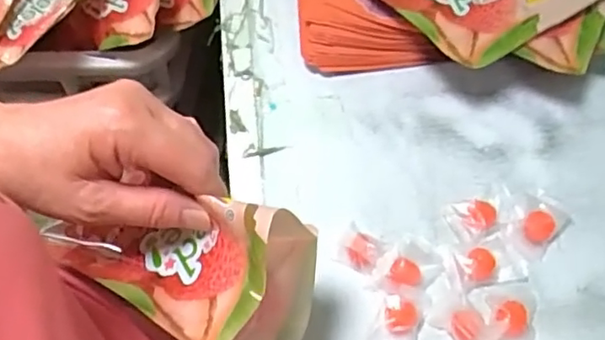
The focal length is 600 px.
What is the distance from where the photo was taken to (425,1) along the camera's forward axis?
0.490 m

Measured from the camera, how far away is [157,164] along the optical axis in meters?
0.294

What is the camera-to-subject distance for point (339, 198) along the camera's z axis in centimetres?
45.5

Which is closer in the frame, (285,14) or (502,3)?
(502,3)

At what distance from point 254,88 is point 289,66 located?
37 mm

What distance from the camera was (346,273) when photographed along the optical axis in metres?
0.420

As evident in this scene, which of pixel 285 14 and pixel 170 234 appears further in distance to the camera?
pixel 285 14

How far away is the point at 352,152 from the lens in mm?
475

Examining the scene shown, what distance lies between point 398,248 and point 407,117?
4.73 inches

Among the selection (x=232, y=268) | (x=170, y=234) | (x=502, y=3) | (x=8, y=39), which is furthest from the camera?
(x=8, y=39)

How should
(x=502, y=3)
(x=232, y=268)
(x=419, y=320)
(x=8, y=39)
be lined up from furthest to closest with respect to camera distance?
(x=8, y=39) → (x=502, y=3) → (x=419, y=320) → (x=232, y=268)

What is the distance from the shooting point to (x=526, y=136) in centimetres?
47.2

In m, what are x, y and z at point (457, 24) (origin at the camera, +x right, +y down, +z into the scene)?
(0.121, -0.113, 0.472)

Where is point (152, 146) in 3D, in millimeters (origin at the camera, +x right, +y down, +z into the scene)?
(-71, -11, 288)

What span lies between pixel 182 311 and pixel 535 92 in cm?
34.4

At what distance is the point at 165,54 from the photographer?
59.0cm

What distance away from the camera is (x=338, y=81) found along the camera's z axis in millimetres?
515

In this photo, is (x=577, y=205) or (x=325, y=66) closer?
(x=577, y=205)

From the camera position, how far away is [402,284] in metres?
0.402

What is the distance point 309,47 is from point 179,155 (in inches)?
9.90

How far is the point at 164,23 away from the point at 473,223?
351mm

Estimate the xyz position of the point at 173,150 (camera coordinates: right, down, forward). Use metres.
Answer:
(-0.062, -0.010, 0.291)

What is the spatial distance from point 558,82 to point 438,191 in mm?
141
